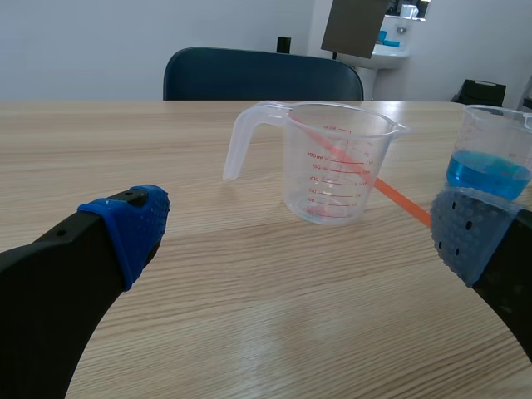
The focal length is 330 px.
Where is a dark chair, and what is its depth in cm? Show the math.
Pixel: (262, 74)
Edges: (165, 73), (357, 73)
Apparent size = 357 - 165 = 192 px
Actual size: about 42.6 cm
Depth = focal length * actual size / apparent size = 330 * 42.6 / 192 = 73.2 cm
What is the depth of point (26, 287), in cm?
6.1
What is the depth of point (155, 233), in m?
0.10
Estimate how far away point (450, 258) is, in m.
0.10
